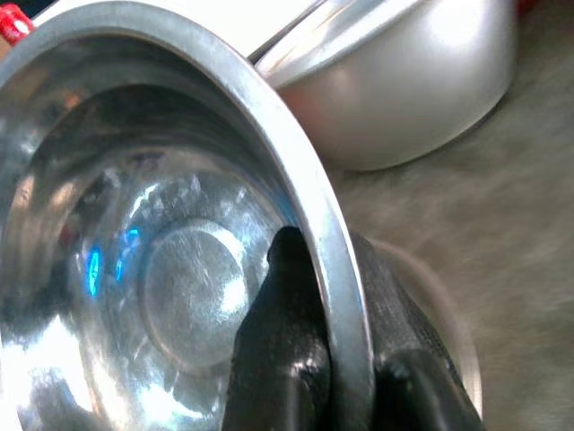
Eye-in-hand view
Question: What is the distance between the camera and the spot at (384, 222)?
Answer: Approx. 10.5 in

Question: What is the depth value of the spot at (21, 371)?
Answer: Approx. 5.1 in

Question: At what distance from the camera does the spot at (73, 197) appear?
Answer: Approx. 5.1 in

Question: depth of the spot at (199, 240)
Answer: Approx. 5.0 in

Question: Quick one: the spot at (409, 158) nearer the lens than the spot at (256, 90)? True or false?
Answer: False

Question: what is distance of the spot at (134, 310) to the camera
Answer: Approx. 5.4 in

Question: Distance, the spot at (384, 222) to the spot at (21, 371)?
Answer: Approx. 8.7 in

